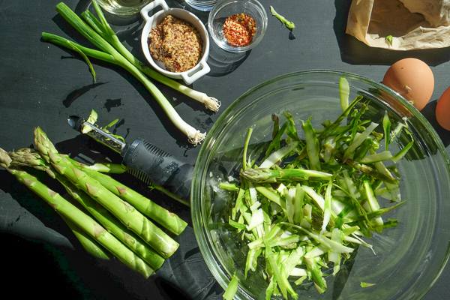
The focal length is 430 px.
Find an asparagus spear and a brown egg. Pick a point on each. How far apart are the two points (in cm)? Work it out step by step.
Asparagus spear: pixel (91, 207), depth ≈ 41.4 cm
Brown egg: pixel (411, 81), depth ≈ 38.7 cm
Gap in the image plane ≈ 32.3 cm
Depth gap = 41.4 - 38.7 = 2.7 cm
Distance = sqrt(gap in the image plane^2 + depth gap^2) = sqrt(32.3^2 + 2.7^2) = 32.4 cm
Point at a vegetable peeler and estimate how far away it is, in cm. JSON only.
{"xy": [142, 160], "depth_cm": 40.1}
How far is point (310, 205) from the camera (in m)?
0.35
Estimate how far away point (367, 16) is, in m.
0.41
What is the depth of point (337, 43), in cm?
42.9
